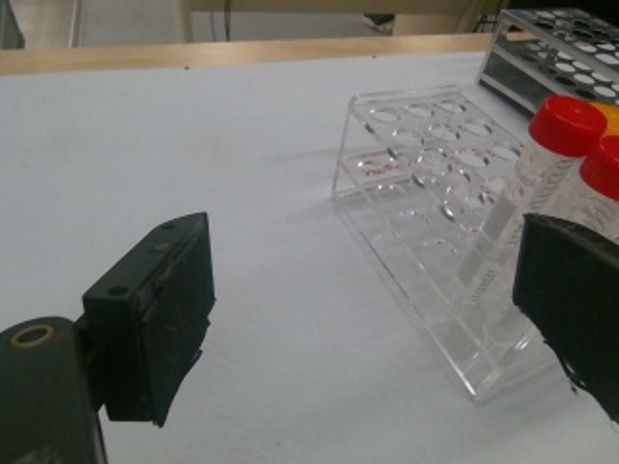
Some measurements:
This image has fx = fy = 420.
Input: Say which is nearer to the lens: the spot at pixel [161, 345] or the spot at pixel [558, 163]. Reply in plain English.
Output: The spot at pixel [161, 345] is the nearer one.
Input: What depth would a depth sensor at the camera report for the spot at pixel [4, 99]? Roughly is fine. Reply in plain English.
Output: The camera is 326 millimeters from the spot at pixel [4, 99].
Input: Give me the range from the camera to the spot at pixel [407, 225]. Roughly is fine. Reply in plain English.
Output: The spot at pixel [407, 225] sits about 273 millimeters away.
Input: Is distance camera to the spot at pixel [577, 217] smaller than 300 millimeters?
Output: yes
